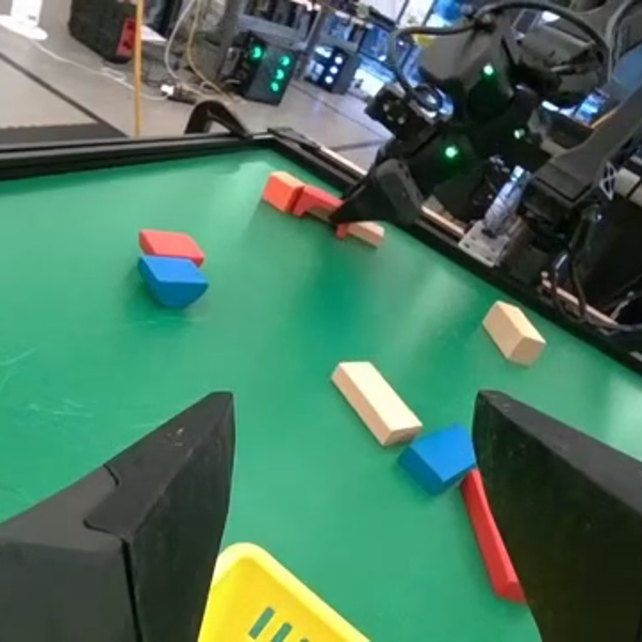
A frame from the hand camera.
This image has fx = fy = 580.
From the viewpoint of someone facing the lens, which side is the red block at x=163, y=243 on when compared to the blue cube at x=436, y=457, right or left?
right
If the red block at x=163, y=243 were mistakenly moved to exactly where the blue cube at x=436, y=457 is, would it shift to the right or left?
right
